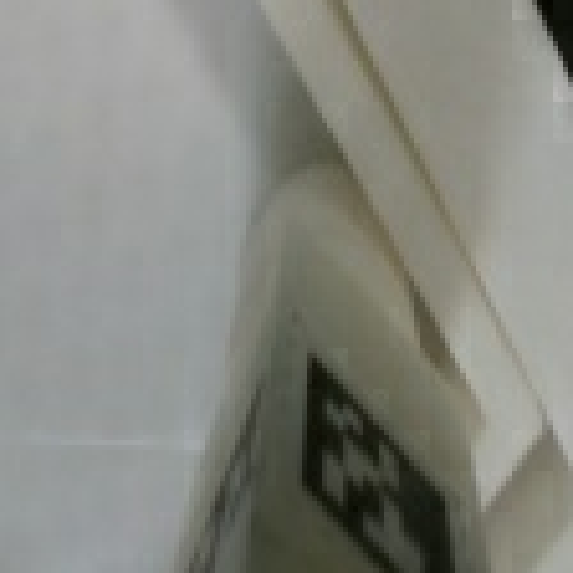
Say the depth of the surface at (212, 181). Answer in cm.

15.4

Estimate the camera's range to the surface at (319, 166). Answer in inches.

5.9

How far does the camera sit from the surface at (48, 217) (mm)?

156

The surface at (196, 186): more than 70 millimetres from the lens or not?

yes

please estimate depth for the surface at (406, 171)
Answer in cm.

12.4

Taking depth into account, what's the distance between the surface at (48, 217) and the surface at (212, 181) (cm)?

3.2

